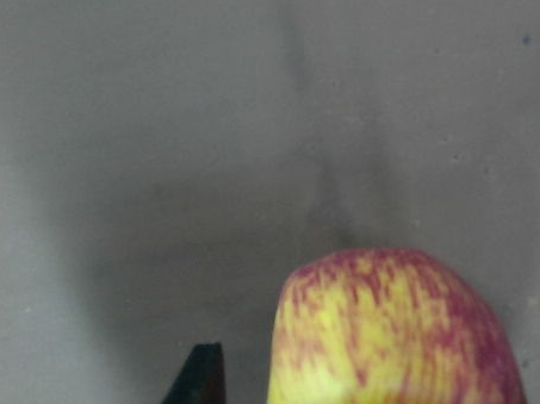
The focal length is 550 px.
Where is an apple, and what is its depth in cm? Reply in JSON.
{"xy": [395, 373], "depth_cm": 12.0}
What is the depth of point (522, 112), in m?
0.160
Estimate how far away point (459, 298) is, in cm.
14.1
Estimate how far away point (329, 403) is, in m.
0.120
